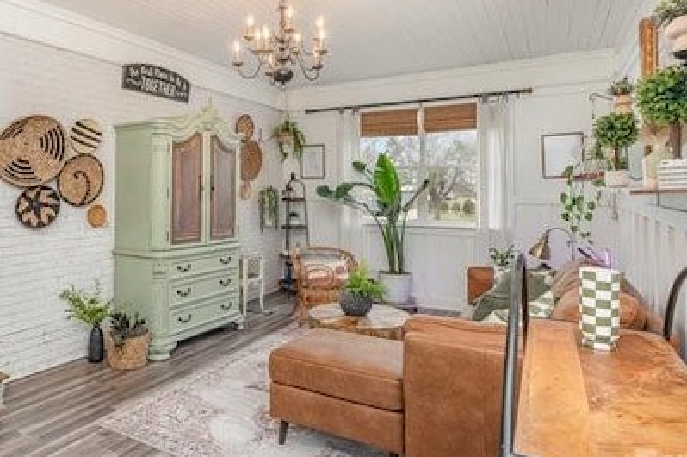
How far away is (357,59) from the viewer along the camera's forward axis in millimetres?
5198

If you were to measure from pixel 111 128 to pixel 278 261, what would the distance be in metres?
3.16

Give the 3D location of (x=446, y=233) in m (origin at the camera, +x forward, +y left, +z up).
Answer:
(5.94, -1.14, -0.03)

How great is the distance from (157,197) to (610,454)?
140 inches

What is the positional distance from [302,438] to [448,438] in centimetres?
93

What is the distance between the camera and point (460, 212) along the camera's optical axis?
19.6 feet

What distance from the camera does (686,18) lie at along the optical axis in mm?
1636

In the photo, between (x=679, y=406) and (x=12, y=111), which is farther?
(x=12, y=111)

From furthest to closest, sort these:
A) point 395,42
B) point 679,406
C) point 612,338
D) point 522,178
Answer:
point 522,178, point 395,42, point 612,338, point 679,406

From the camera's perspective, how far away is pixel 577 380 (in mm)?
1469

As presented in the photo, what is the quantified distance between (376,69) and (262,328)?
319cm

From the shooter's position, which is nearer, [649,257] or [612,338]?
[612,338]

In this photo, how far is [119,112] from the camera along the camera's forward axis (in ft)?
13.3

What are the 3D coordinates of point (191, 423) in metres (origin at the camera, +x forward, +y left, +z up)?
(2.90, 0.93, -1.16)

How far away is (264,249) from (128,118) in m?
2.68

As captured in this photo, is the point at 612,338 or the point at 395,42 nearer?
the point at 612,338

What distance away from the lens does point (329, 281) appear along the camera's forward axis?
500cm

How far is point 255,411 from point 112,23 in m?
3.32

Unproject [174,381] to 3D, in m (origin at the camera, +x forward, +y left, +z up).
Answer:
(3.47, 1.24, -1.11)

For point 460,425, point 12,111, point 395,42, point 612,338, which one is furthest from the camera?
point 395,42

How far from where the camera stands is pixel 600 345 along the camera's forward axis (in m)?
1.77

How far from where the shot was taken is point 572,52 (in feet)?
17.4

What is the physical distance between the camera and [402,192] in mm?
5977
